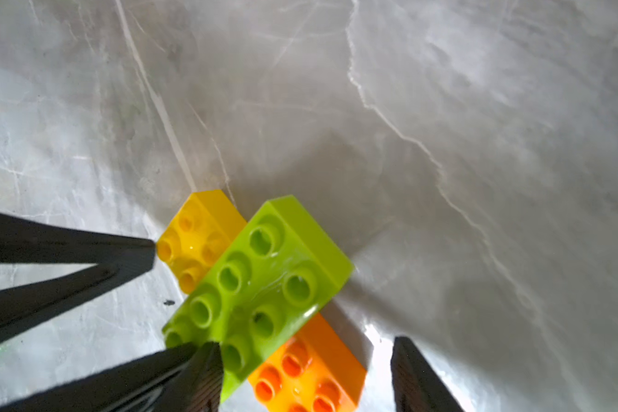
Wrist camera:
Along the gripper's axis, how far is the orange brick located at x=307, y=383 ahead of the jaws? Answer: Moving straight along its axis, the tool tip reaches the level of the orange brick located at x=307, y=383 after 0.006 meters.
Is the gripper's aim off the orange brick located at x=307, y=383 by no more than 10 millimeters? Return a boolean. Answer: False
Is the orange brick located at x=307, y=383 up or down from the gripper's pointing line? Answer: For pointing at the orange brick located at x=307, y=383, the required vertical shift in the gripper's own frame is down.
